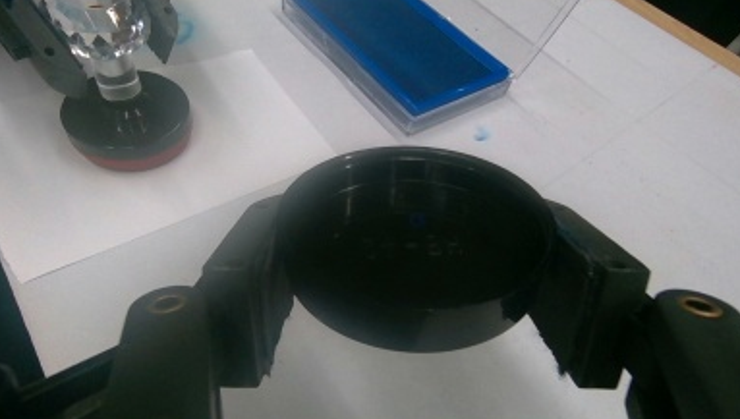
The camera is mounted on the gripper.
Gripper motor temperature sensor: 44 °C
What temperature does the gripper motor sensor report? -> The gripper motor sensor reports 44 °C.
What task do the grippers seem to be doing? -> They seem to be stamping a sheet of paper, with one gripper holding the stamp and the other holding a round lid.
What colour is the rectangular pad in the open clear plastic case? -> The pad is blue.
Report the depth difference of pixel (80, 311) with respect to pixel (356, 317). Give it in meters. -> 0.073 m
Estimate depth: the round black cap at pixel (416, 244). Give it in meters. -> 0.110 m
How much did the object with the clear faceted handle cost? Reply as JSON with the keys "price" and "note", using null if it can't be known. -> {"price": null, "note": "The price can't be told from the photo."}
